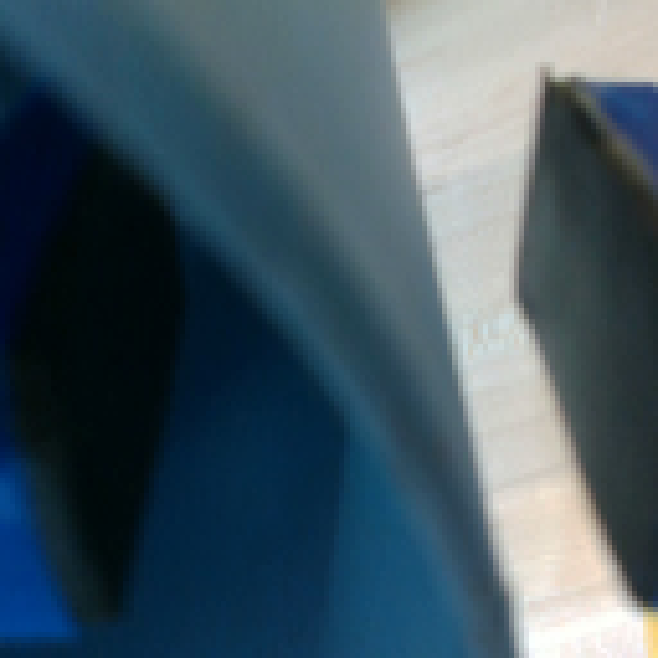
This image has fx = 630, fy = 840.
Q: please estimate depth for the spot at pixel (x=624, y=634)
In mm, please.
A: 203 millimetres from the camera.
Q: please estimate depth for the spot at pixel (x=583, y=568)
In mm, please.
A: 187 millimetres from the camera.
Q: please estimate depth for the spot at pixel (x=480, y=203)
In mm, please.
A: 135 millimetres from the camera.
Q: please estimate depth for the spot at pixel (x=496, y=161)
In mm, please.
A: 134 millimetres from the camera.
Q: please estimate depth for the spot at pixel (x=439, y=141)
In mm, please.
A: 134 millimetres from the camera.
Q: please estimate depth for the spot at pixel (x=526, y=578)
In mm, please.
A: 189 millimetres from the camera.
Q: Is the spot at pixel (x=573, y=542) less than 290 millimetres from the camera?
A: Yep
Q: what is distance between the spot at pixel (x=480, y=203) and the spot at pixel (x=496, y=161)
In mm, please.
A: Best guess: 7 millimetres.
